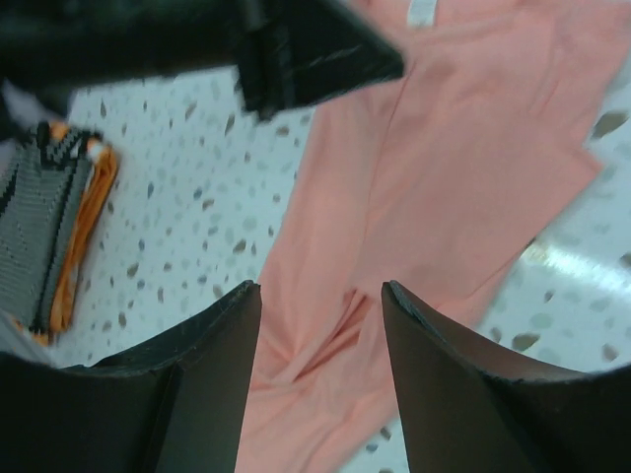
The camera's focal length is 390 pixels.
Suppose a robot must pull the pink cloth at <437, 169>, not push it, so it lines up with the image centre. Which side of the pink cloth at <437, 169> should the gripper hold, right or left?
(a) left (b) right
(a)
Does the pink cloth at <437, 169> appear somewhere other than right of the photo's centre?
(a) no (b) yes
(a)
